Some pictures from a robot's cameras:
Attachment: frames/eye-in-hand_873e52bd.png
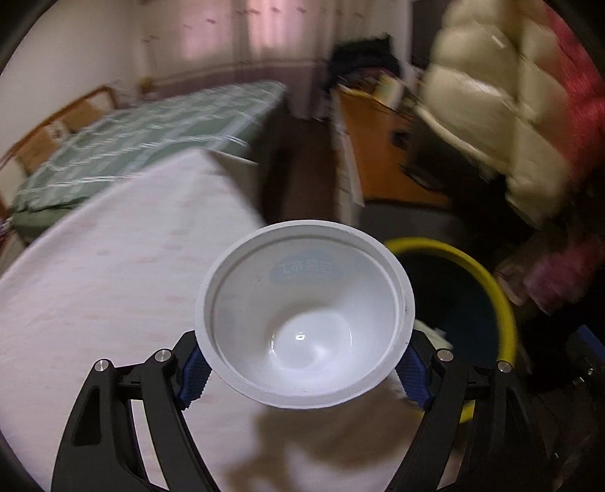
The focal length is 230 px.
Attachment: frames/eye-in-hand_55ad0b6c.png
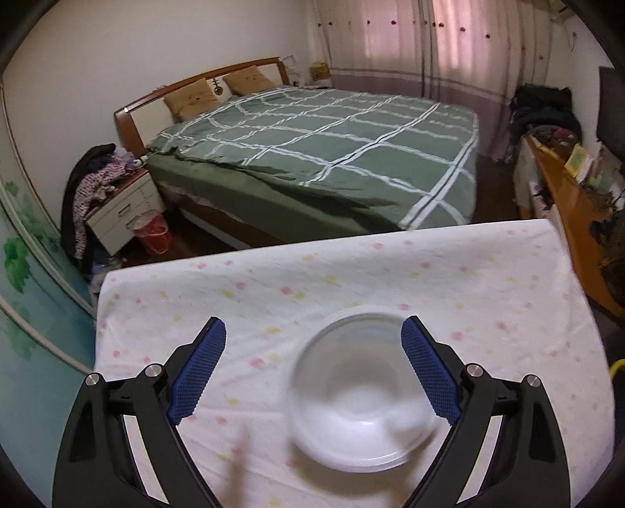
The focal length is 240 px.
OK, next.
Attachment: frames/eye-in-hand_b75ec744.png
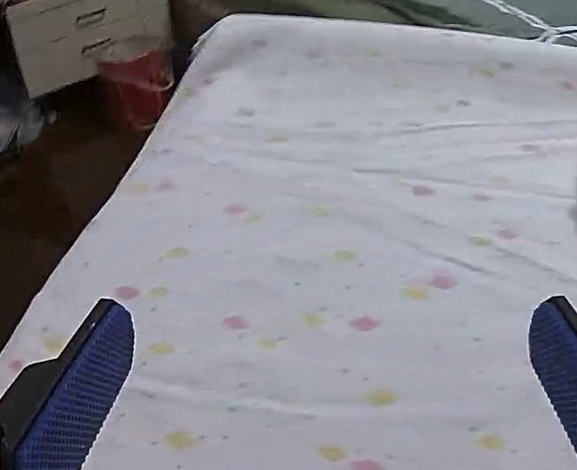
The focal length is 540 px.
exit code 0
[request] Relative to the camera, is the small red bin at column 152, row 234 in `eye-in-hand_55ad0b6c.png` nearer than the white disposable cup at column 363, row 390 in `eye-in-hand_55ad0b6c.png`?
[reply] No
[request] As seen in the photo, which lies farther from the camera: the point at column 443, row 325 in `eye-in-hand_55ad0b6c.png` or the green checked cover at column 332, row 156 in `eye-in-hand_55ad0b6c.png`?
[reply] The green checked cover at column 332, row 156 in `eye-in-hand_55ad0b6c.png` is further.
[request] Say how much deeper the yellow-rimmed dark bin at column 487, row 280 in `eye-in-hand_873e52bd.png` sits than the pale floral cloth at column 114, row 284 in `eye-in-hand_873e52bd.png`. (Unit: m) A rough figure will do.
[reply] Around 0.06 metres deeper.
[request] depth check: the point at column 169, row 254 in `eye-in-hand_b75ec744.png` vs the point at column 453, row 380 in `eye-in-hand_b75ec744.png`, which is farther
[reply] The point at column 169, row 254 in `eye-in-hand_b75ec744.png` is the farther one.
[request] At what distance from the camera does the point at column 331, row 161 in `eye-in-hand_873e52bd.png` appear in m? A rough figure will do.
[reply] Roughly 1.90 metres from the viewpoint.
